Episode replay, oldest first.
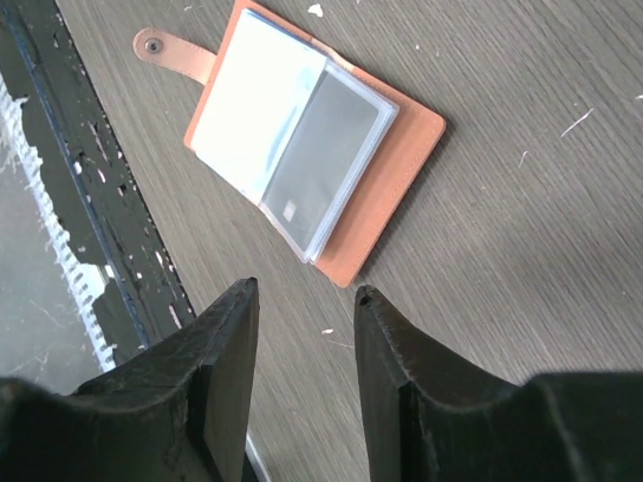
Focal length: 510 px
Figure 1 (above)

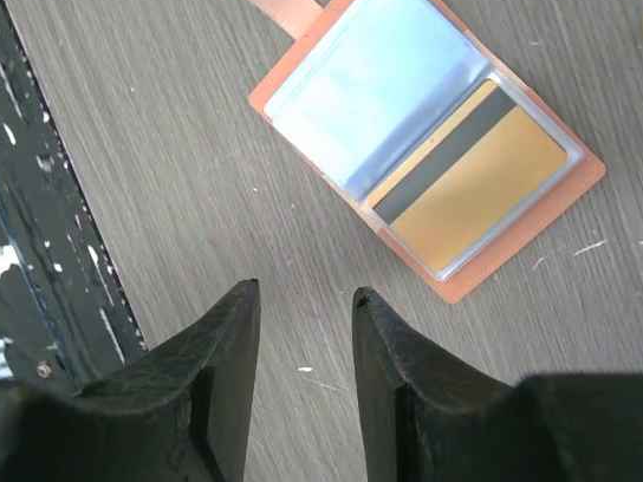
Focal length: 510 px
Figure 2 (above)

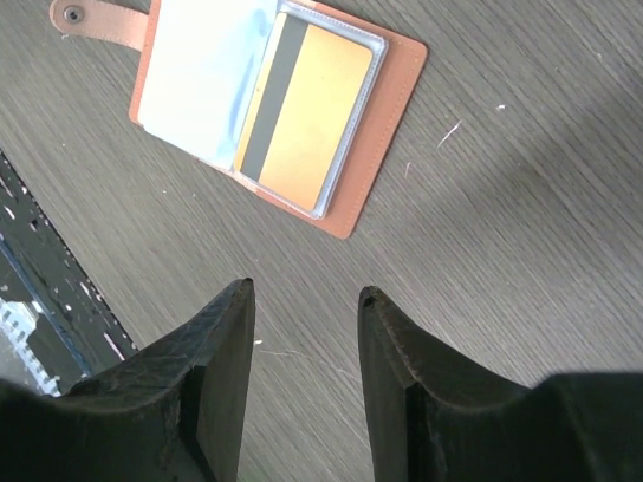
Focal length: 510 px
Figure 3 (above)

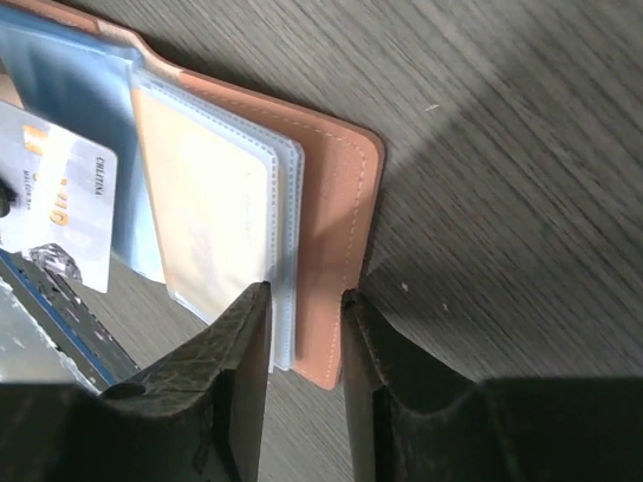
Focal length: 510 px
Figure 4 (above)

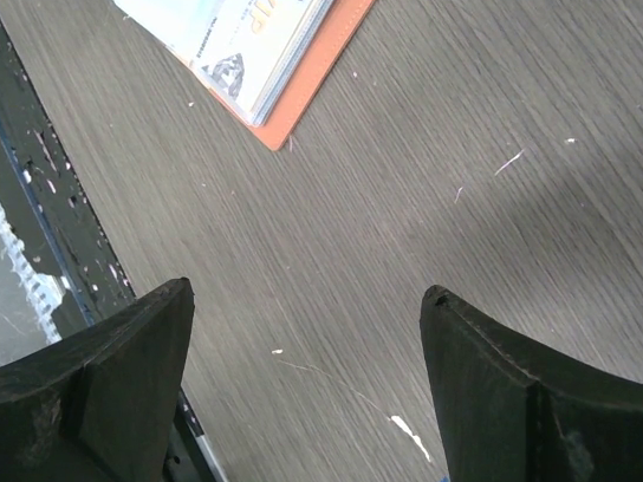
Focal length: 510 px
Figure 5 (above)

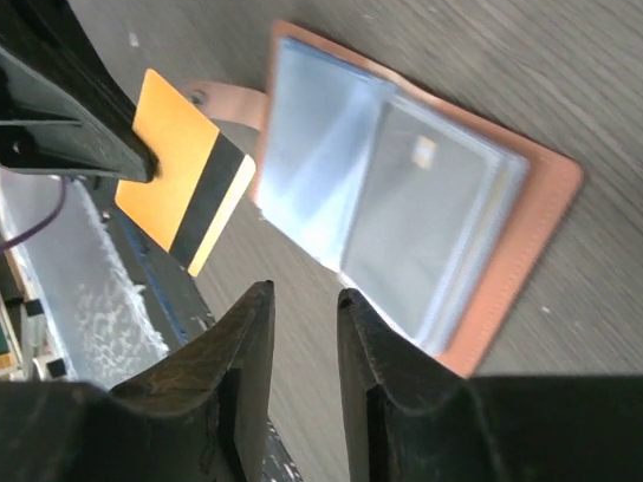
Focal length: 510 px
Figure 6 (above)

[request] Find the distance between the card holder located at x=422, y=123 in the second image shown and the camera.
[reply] 25.6 cm.
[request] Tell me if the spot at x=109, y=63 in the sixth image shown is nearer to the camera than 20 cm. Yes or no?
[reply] No.
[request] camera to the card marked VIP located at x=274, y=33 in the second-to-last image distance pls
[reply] Roughly 25.6 cm.
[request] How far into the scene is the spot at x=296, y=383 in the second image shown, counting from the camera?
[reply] Close to 31.1 cm.
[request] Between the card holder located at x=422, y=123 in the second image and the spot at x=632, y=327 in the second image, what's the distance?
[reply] Close to 15.1 cm.
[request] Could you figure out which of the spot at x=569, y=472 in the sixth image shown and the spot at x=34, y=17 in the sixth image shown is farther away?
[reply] It would be the spot at x=34, y=17 in the sixth image shown.
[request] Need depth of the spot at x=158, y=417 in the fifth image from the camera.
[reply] Maybe 11.9 cm.
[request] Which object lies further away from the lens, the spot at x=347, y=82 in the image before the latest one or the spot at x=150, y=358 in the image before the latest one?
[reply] The spot at x=347, y=82 in the image before the latest one lies farther out.
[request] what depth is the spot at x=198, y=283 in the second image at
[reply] That's 31.0 cm.
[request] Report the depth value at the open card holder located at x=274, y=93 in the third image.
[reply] 25.7 cm from the camera.
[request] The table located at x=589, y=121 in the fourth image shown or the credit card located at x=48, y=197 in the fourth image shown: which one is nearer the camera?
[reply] The table is the nearer one.
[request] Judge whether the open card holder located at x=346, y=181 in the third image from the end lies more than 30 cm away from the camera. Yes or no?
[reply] No.
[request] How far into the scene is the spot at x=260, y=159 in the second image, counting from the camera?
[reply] I'd say 28.7 cm.
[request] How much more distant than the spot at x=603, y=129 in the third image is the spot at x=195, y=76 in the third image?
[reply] The gap is 6.9 cm.
